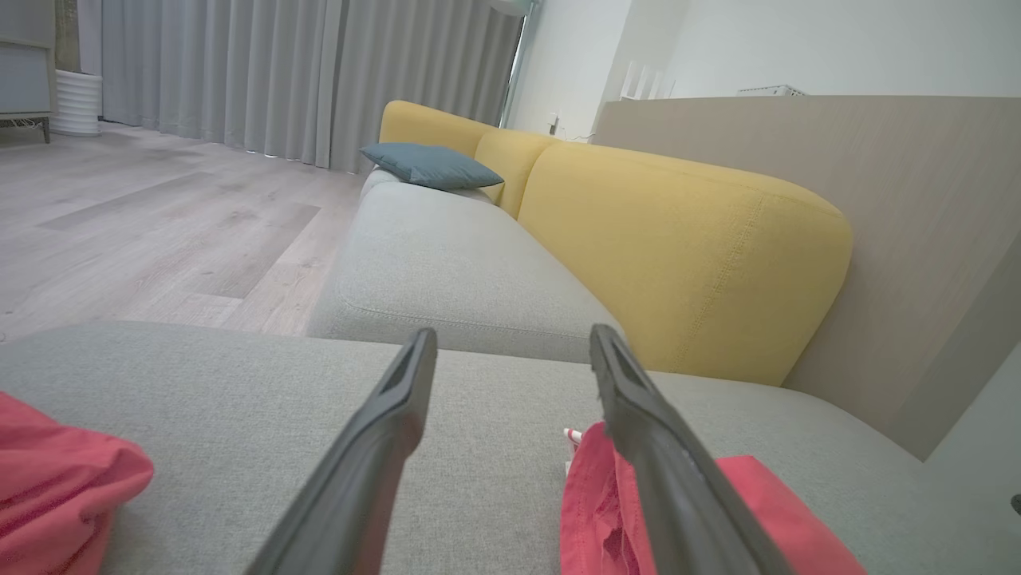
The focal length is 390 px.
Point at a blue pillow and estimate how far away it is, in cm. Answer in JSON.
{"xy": [431, 166], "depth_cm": 159.3}
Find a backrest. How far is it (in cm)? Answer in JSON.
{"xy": [703, 246], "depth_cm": 67.4}
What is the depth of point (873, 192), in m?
0.709
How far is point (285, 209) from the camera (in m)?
1.939
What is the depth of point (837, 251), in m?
0.671
